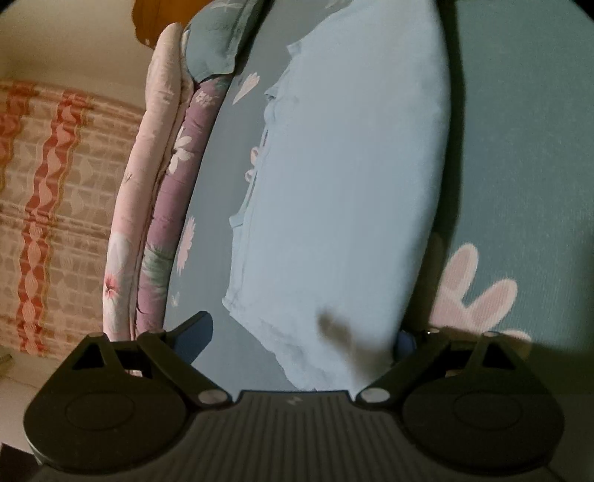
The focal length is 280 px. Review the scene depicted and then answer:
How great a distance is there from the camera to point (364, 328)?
13.7 cm

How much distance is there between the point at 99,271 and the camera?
189.1 cm

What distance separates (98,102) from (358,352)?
2604 mm

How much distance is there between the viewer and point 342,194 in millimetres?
180

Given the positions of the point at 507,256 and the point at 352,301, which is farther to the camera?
the point at 352,301

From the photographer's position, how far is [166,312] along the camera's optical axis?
71.4 cm

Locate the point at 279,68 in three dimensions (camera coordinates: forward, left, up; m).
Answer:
(0.376, 0.025, 0.295)

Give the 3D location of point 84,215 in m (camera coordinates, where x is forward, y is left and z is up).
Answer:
(1.768, 1.718, 0.288)

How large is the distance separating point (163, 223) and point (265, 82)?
1.594ft

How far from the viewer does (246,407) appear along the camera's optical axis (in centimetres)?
5.5

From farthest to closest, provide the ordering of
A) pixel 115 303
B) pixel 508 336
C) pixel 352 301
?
1. pixel 115 303
2. pixel 352 301
3. pixel 508 336

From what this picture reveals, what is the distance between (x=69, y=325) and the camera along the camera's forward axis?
69.29 inches

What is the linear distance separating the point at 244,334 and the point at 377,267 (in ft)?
0.617

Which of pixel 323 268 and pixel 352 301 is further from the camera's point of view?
pixel 323 268

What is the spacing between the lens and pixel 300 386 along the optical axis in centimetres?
17.8

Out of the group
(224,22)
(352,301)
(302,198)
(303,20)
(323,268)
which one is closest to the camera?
(352,301)

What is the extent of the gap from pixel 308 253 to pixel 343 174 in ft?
0.206

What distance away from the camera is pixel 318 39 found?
26.1cm

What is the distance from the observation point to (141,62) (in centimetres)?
150.6

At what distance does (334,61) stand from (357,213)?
17.8cm

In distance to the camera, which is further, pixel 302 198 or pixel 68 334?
pixel 68 334

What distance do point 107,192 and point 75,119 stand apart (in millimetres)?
744

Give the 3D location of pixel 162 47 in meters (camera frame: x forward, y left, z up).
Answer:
(0.632, 0.425, 0.654)
